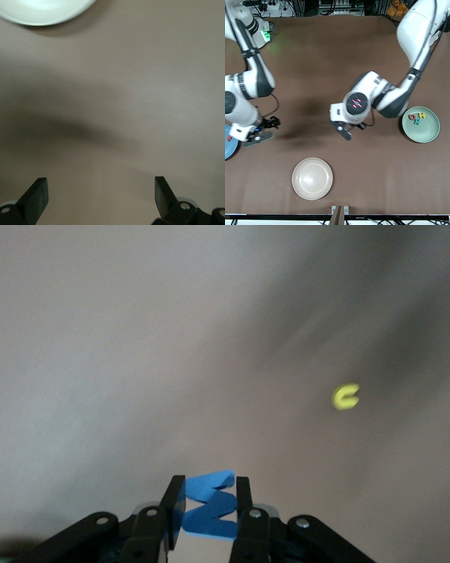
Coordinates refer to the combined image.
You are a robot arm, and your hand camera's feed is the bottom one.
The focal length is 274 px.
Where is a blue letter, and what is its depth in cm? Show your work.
Position in the image: (209, 505)
Edge pixels: (209, 474), (209, 536)
Size in the image = 536 - 474 = 62 px
True size ≈ 3.5 cm
Distance from the camera = focal length * true size / size in the image = 274 * 3.5 / 62 = 15.5 cm
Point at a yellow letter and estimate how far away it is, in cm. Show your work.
Position in the image: (344, 396)
Edge pixels: (344, 384), (344, 410)
Size in the image = 410 - 384 = 26 px
True size ≈ 2.9 cm
Distance from the camera = focal length * true size / size in the image = 274 * 2.9 / 26 = 30.6 cm
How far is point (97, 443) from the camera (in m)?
0.28
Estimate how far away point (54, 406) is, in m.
0.27
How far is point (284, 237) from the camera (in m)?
0.25
